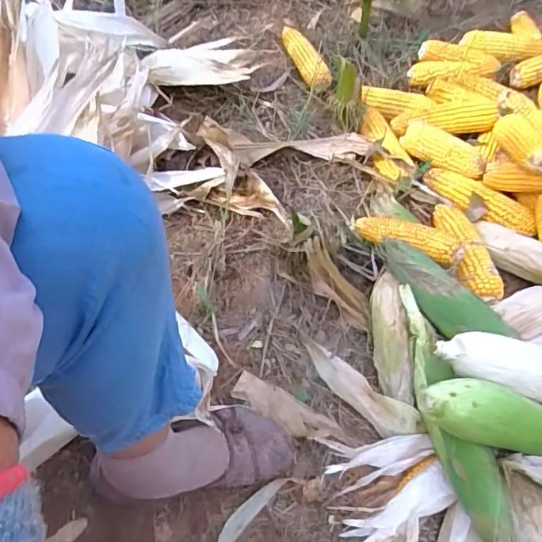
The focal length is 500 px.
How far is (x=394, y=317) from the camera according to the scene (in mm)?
729

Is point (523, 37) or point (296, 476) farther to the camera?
point (523, 37)

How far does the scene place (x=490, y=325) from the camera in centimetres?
66.2

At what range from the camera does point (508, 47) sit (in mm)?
1191

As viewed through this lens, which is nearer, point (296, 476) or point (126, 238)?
point (126, 238)

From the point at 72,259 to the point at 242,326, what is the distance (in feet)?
1.659

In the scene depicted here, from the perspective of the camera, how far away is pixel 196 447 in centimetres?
58.8

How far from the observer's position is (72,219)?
271mm

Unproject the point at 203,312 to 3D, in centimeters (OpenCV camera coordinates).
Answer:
(-10.3, 6.3, 75.8)

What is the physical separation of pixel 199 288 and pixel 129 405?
0.384 m

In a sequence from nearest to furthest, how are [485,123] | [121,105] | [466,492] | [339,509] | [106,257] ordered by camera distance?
[106,257] → [466,492] → [339,509] → [121,105] → [485,123]

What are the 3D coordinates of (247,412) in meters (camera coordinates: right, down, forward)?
(-0.031, 0.188, 0.665)

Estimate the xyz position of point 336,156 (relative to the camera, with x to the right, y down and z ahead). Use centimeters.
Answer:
(12.1, -21.1, 92.4)

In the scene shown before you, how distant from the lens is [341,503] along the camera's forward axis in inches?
24.68

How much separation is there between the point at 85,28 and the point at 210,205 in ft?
1.480

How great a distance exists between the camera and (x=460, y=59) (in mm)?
1162

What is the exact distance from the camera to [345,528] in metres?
0.605

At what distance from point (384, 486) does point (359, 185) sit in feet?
1.713

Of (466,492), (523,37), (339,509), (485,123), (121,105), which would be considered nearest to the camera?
(466,492)

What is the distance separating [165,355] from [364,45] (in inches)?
40.67

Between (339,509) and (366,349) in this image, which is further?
(366,349)

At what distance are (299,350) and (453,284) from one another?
9.42 inches

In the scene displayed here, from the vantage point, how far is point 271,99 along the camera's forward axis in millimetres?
1064
